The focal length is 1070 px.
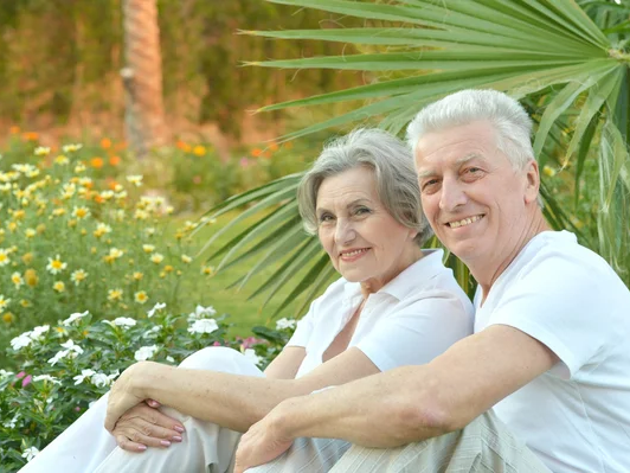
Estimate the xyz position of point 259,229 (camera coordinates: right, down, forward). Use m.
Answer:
(-0.18, -0.02, 3.48)

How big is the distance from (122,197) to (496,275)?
3.07 m

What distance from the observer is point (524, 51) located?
3.20 metres

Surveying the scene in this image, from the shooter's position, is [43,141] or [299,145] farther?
[43,141]

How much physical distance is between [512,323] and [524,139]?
48 centimetres

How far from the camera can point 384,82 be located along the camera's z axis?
10.3 ft

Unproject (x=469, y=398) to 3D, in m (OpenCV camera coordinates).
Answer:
(0.27, 0.28, 1.87)

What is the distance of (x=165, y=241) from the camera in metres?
5.56

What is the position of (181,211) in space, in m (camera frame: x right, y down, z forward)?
(-1.27, -0.24, 10.20)

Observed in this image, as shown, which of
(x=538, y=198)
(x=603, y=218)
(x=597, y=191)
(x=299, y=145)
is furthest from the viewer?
(x=299, y=145)

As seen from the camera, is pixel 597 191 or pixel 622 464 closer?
pixel 622 464

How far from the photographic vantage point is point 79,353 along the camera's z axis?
331cm

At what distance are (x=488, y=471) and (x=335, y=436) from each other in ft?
0.98

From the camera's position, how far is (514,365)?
6.26 feet

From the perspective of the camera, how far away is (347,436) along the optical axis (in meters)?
1.98

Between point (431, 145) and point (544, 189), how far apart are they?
1396mm

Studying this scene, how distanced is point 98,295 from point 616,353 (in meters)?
3.28

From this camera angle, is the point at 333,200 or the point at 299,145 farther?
the point at 299,145

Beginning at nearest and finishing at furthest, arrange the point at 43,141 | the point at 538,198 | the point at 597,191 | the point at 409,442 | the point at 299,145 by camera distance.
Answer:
1. the point at 409,442
2. the point at 538,198
3. the point at 597,191
4. the point at 299,145
5. the point at 43,141

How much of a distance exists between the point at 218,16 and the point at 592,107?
1146cm

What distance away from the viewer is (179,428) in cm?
249

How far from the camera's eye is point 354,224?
2.69m

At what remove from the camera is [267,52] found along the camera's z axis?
14220mm
